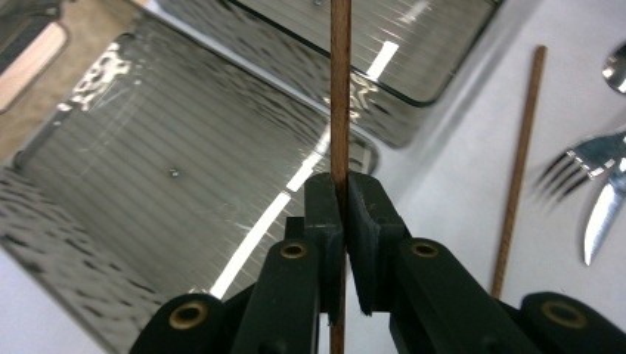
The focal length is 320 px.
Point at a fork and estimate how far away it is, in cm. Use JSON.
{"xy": [588, 158], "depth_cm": 21.8}
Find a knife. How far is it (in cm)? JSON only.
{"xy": [609, 202], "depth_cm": 21.1}
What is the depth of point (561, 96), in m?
0.23
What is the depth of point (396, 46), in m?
0.26
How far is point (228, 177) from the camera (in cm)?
24.3
